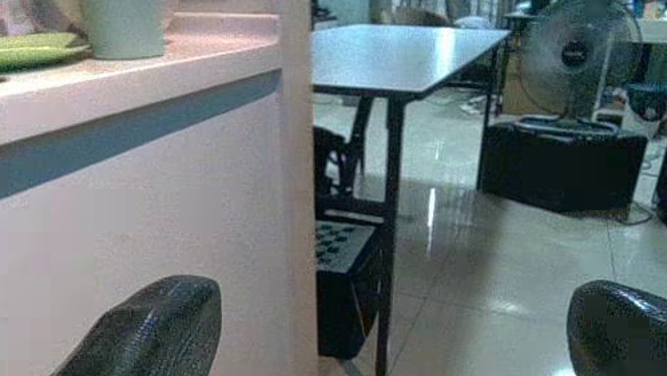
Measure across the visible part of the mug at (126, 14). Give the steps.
True size ≈ 7.8 cm
Endpoints: (82, 20), (160, 11)
Apparent size = √((160 − 82)² + (20 − 11)²) = 79 px
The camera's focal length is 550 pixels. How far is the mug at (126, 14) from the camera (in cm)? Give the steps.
Depth = focal length × true size ÷ apparent size = 550 × 7.8 ÷ 79 = 54.3 cm
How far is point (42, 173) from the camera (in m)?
0.444
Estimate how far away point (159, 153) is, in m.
0.573
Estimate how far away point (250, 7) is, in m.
0.752
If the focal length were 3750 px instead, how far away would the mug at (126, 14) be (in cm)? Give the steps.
Depth = focal length × true size ÷ apparent size = 3750 × 7.8 ÷ 79 = 370.3 cm
